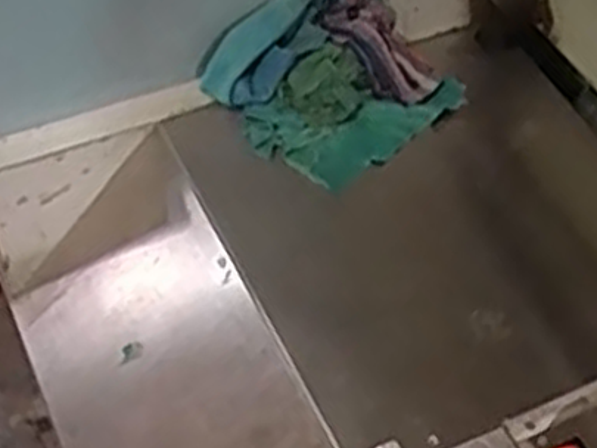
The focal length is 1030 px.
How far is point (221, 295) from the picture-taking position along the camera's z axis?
1141 mm

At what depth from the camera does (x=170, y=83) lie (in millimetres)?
1284

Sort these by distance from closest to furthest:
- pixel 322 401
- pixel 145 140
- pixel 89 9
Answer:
pixel 322 401
pixel 89 9
pixel 145 140

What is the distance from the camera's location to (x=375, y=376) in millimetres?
1042

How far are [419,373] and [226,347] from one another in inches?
8.62

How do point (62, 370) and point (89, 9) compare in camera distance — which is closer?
point (89, 9)

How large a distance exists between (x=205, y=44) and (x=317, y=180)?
8.81 inches

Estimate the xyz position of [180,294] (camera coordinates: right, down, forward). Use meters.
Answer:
(-0.133, 0.079, 1.180)

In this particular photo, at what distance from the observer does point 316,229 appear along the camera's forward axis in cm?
117.6

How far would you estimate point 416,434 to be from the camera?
1003 mm

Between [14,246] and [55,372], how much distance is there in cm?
16.6

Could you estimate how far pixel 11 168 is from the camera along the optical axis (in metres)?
1.25

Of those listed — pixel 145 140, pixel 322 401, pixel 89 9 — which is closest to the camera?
pixel 322 401

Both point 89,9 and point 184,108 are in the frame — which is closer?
point 89,9

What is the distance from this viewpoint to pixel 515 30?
4.565ft

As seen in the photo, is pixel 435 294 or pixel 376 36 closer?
pixel 435 294

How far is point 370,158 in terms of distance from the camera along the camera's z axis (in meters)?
1.23

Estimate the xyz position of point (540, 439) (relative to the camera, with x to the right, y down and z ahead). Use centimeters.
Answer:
(23.7, 21.2, 100.8)

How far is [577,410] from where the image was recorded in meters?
1.03

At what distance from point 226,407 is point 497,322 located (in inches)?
11.80

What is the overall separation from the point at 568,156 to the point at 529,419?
0.38m

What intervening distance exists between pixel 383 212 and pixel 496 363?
0.23m

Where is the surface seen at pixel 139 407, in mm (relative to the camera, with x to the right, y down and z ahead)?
(-182, 210, 1200)
